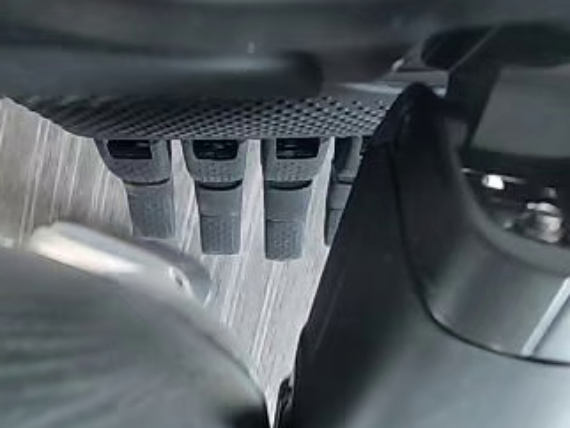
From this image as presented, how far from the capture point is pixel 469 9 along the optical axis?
0.054m

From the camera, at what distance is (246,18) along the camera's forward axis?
55 millimetres

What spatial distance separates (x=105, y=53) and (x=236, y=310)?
56.8 cm

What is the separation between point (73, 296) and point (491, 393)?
69 millimetres

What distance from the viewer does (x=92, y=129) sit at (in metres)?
0.105

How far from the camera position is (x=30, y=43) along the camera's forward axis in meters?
0.059

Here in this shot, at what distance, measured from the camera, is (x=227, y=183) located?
0.163m

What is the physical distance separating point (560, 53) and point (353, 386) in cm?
4.3

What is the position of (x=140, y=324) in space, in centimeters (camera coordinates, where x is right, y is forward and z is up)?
(-2.7, 9.7, -2.0)

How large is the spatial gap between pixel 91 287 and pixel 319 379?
0.047m

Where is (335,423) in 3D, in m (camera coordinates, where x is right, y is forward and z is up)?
(0.007, 0.070, -0.028)

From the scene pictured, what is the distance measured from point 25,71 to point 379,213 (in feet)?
0.151

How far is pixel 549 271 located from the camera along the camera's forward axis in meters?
0.050

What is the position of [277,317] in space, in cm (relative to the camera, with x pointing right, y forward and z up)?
(-1.0, 62.1, -12.1)

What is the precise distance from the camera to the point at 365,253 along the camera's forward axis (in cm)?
6.3

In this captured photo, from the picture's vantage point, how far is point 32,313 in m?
0.084

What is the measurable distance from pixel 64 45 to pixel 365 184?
38 millimetres

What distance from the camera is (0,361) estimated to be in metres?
0.073
